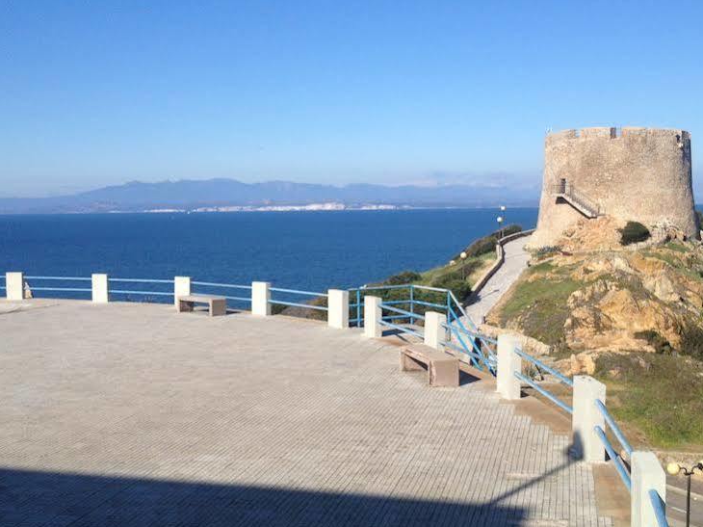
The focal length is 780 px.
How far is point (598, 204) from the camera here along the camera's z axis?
44.7 metres

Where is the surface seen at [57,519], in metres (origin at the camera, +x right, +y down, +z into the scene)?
(-2.37, 2.06, 6.28)

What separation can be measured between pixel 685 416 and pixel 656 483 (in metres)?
21.6

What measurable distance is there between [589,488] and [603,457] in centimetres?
77

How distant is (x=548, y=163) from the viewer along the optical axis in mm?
46994

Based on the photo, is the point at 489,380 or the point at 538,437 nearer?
the point at 538,437

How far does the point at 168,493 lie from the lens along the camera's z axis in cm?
685

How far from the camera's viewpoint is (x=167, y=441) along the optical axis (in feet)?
27.4

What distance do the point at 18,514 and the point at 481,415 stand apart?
509 cm

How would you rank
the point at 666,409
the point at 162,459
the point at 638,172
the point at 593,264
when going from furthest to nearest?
1. the point at 638,172
2. the point at 593,264
3. the point at 666,409
4. the point at 162,459

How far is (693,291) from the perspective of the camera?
113 ft

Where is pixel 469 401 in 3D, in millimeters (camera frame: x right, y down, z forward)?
(1488, 1740, 9873)

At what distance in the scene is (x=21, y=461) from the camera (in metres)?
7.75

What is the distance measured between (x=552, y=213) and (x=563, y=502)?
41532mm

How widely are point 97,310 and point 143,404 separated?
8.83 meters

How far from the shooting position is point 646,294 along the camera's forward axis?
1230 inches

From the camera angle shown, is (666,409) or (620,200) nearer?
(666,409)

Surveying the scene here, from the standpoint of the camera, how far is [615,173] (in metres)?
44.1

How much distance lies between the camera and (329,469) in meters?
7.43

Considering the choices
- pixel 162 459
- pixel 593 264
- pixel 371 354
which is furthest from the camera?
pixel 593 264

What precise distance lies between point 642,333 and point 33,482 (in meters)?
25.9

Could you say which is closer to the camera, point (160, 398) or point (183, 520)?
point (183, 520)

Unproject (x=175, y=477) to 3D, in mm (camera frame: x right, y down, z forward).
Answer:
(-1636, 1991, 7273)
